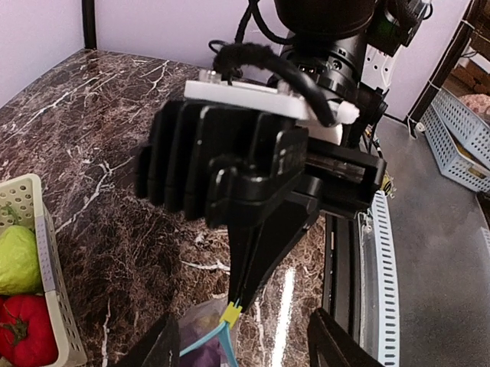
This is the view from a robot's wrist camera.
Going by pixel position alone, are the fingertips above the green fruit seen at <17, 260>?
no
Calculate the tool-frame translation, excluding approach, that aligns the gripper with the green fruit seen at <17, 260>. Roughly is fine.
left by 8 in, down by 2 in
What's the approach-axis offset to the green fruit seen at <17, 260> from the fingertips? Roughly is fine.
3 in
